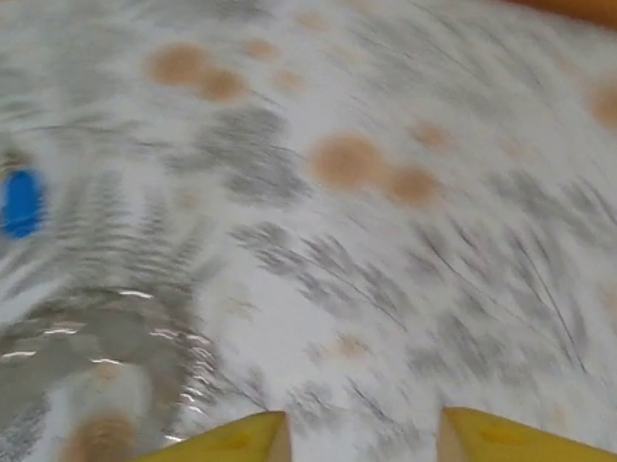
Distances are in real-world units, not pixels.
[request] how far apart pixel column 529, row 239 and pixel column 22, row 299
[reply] Approx. 270 mm.
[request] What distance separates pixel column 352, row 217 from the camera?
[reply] Approx. 309 mm.
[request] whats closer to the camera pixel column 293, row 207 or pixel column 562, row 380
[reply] Pixel column 562, row 380.
